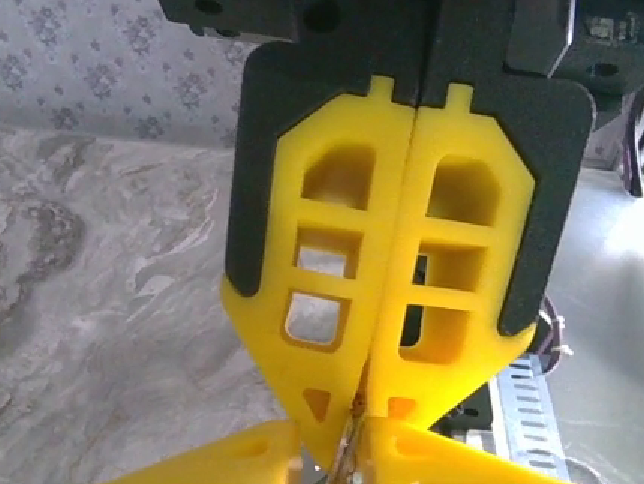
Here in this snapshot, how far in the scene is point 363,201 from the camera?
0.095 metres

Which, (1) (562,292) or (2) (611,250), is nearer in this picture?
(1) (562,292)

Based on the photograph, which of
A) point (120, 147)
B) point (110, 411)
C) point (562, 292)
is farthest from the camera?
point (120, 147)

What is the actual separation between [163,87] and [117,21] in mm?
93

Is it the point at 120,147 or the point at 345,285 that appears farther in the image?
the point at 120,147

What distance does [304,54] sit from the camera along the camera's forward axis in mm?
87

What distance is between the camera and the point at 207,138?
2.558ft

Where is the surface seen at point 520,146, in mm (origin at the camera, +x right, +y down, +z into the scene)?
(30, -14, 88)

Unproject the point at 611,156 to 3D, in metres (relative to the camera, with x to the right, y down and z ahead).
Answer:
(0.362, -0.107, 0.730)

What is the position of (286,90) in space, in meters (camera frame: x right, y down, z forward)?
(-0.005, -0.022, 0.086)

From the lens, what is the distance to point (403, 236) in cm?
9.1

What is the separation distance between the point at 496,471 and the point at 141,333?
1.446 ft

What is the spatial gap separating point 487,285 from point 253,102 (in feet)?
0.150

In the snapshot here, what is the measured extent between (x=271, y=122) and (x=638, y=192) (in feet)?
2.320

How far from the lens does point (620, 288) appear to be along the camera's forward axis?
0.563 m

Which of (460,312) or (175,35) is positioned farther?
(175,35)

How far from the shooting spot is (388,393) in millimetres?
97

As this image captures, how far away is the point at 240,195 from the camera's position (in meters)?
0.090

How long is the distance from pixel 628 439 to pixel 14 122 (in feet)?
2.622

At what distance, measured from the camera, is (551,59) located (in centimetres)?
8.5

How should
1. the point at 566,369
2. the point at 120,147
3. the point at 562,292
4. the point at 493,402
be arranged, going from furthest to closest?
1. the point at 120,147
2. the point at 562,292
3. the point at 566,369
4. the point at 493,402

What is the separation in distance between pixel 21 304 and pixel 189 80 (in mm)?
361

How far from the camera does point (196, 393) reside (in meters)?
0.437
